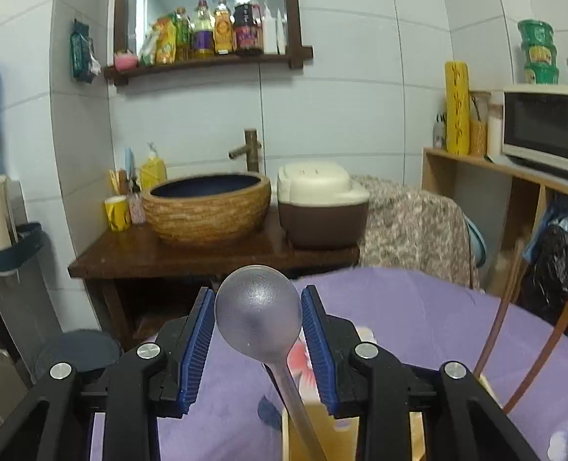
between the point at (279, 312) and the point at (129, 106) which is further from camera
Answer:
The point at (129, 106)
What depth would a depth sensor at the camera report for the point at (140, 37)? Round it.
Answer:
0.89 m
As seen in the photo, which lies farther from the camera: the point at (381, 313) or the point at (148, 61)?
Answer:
The point at (148, 61)
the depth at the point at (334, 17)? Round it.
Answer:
0.96 m
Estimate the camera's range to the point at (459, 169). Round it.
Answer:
1.20 m
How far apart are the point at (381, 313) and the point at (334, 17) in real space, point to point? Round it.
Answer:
1.08 m
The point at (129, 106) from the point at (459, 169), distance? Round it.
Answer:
1.43 m
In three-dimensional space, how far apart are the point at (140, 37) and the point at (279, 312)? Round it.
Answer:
1.22 m
